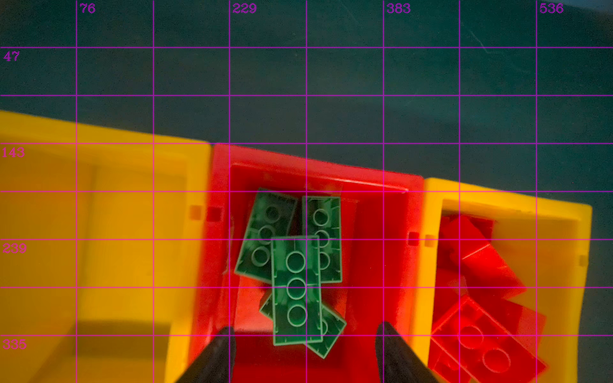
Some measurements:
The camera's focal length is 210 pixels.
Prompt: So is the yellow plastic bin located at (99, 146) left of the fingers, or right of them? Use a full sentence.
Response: The yellow plastic bin located at (99, 146) is positioned to the gripper's left.

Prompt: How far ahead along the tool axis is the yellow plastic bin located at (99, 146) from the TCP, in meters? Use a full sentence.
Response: The forward offset of the yellow plastic bin located at (99, 146) from the gripper's fingertips along the tool axis is 0.049 m.

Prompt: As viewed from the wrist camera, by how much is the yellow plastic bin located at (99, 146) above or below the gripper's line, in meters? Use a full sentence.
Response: In the gripper's frame, the yellow plastic bin located at (99, 146) sits relative to its pointing line, up or down, at 0.066 m up.

